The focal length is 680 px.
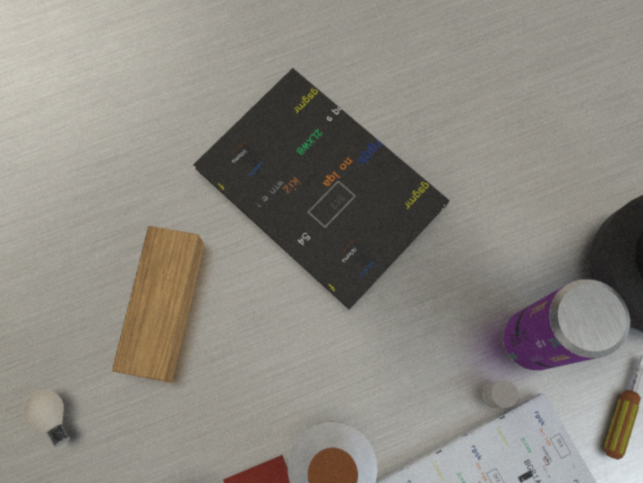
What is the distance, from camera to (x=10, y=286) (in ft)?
1.963

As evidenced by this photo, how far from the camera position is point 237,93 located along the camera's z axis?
643 mm

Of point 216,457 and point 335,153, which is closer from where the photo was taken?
point 216,457

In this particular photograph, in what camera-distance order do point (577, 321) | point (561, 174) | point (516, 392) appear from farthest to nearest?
point (561, 174), point (516, 392), point (577, 321)

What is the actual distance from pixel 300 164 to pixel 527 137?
211mm

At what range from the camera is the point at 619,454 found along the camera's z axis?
54.3cm

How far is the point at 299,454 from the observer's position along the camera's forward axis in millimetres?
437

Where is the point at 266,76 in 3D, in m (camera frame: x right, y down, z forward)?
(-0.053, -0.158, 0.647)

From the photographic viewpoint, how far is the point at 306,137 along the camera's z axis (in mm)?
619

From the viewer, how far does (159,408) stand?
0.570 meters

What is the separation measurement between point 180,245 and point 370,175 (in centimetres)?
17.9

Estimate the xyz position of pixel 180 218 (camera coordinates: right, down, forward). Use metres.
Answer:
(-0.128, -0.021, 0.613)

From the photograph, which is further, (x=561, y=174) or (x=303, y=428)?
(x=561, y=174)

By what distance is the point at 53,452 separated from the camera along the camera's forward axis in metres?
0.562

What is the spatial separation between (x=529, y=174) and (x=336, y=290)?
0.208 meters

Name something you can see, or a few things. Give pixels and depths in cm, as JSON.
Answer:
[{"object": "screwdriver", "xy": [624, 417], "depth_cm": 55.0}, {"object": "bulb", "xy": [46, 415], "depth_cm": 54.2}, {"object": "cylinder", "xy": [500, 394], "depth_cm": 53.6}]

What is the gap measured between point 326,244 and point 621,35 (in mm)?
351

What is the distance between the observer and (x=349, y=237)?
1.949 ft
